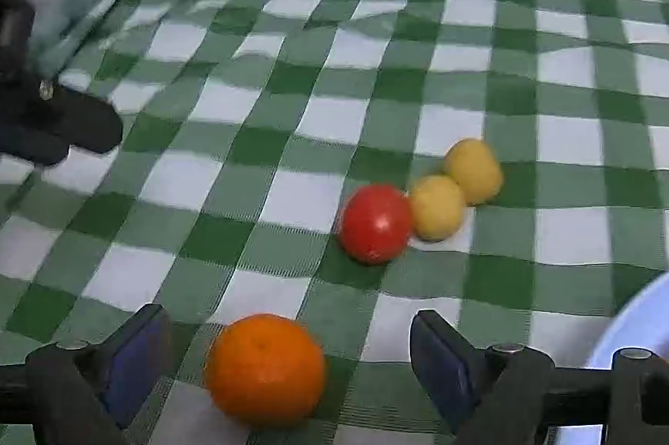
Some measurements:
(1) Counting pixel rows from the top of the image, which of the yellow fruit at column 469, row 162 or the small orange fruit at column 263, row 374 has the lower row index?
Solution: the yellow fruit
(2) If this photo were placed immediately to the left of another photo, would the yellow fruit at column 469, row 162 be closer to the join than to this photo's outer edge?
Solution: yes
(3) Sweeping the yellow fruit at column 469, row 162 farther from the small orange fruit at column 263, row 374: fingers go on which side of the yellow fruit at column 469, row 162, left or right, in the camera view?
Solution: left
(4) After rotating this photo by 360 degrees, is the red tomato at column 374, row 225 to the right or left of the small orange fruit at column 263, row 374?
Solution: right
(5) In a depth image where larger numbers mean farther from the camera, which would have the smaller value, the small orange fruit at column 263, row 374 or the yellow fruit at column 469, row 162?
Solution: the small orange fruit
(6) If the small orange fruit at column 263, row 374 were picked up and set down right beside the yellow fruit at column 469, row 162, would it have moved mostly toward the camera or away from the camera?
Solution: away from the camera
